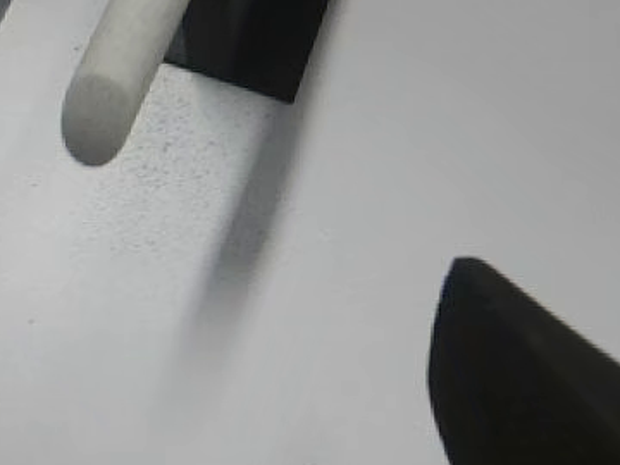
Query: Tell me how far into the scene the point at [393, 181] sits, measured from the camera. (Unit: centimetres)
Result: approximately 35.7 cm
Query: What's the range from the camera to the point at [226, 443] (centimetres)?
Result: approximately 33.0 cm
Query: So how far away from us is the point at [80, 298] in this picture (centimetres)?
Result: approximately 33.5 cm
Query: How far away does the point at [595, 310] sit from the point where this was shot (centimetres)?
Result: approximately 35.4 cm
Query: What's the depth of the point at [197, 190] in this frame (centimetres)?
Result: approximately 34.9 cm
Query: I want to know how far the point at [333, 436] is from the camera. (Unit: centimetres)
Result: approximately 33.4 cm
